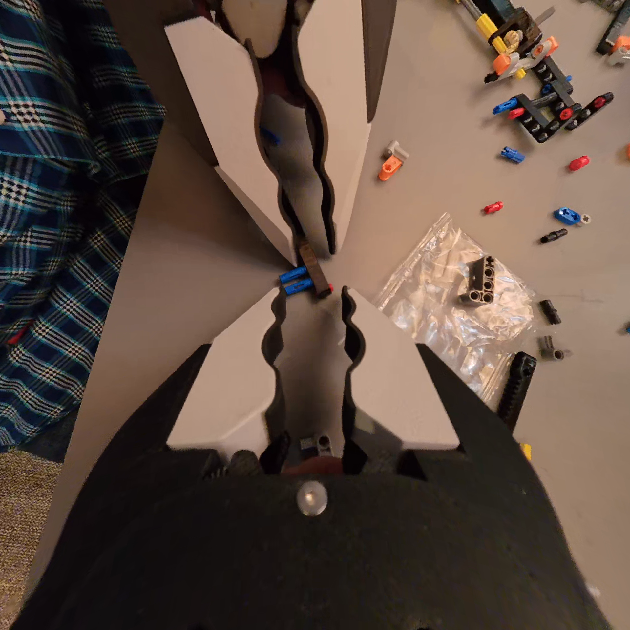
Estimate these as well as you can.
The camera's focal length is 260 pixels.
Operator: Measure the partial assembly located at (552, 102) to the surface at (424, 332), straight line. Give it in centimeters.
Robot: It comes to 19.7 cm.
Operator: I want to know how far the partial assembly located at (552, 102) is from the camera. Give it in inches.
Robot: 7.5 in, roughly.
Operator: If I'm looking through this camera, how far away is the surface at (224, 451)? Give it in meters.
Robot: 0.063 m from the camera.
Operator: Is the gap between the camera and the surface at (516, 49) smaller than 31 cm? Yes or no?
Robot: yes
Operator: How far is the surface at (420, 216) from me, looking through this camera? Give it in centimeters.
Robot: Somewhere near 17.4 cm.
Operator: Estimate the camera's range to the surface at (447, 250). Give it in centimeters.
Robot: I'd estimate 17.1 cm.
